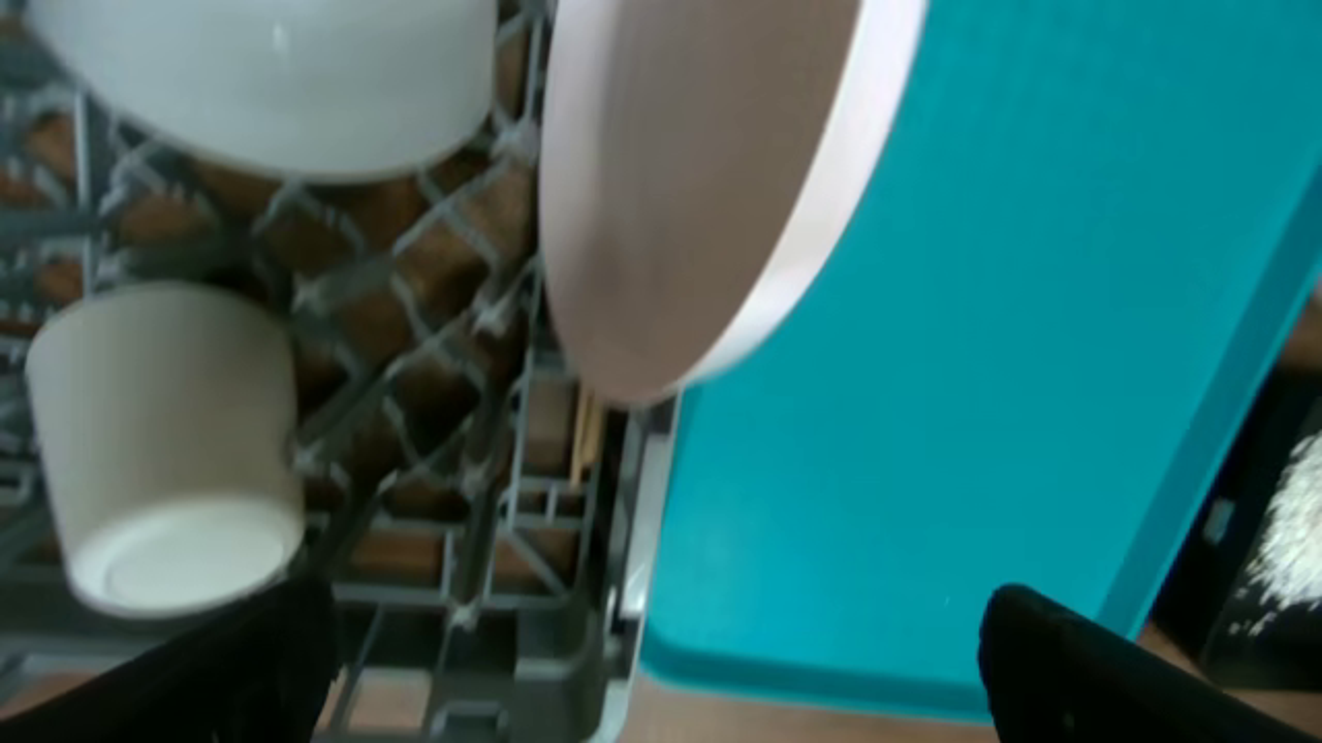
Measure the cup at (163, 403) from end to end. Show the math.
Actual span ≈ 10.6 cm
Edge pixels: (145, 283), (196, 612)
Apparent span = sqrt((196 - 145)^2 + (612 - 283)^2) = 333 px
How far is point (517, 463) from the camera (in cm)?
30.1
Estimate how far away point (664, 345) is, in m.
0.158
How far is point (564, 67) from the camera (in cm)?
23.6
